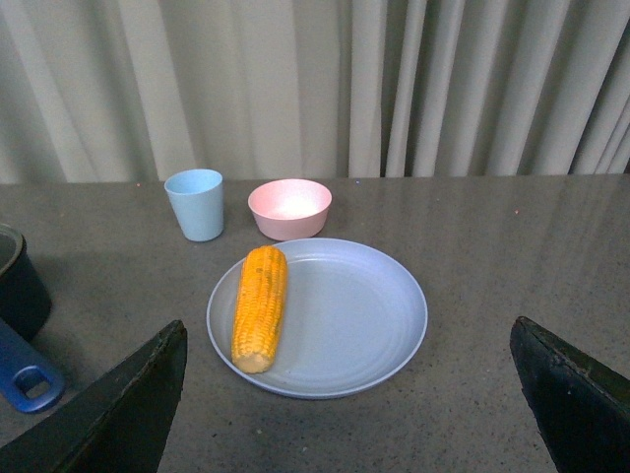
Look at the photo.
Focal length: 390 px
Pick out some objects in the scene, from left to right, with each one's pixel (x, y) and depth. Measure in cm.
black pan with blue handle: [30, 382], 26.8 cm
white curtain: [102, 90], 63.9 cm
light blue cup: [195, 196], 50.1 cm
yellow corn cob: [261, 294], 38.7 cm
pink bowl: [292, 209], 61.2 cm
light grey plate: [353, 316], 41.9 cm

